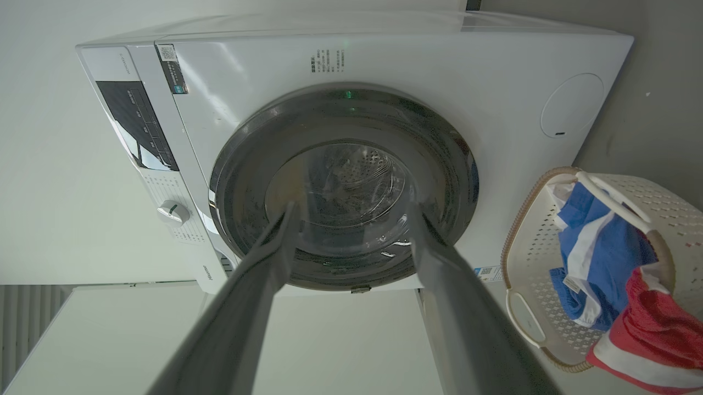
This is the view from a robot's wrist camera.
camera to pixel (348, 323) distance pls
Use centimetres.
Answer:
The depth is 138.6 cm.
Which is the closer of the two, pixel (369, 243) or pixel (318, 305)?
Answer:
The closer one is pixel (369, 243).
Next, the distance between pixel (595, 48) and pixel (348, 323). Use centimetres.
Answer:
My estimate is 138.3 cm.
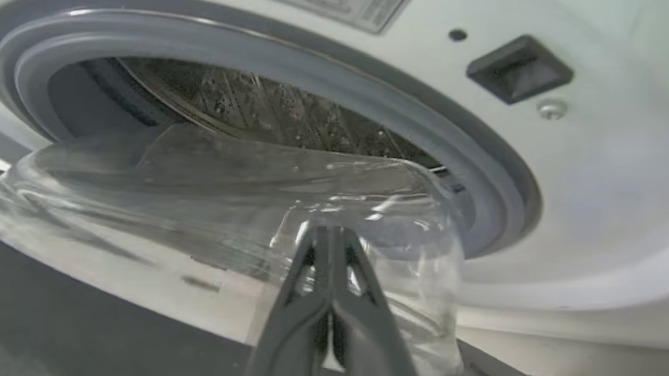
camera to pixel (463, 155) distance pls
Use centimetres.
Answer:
The depth is 18.9 cm.
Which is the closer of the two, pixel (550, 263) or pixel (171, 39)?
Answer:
The closer one is pixel (171, 39).
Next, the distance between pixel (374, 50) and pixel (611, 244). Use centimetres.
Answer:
My estimate is 18.5 cm.
